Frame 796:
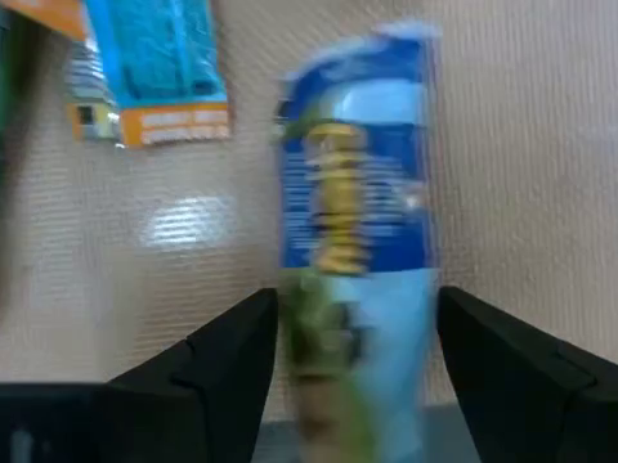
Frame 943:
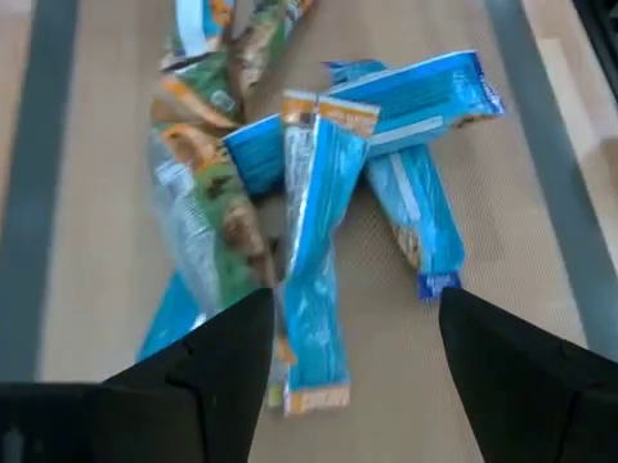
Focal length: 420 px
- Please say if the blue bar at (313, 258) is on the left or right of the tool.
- Left.
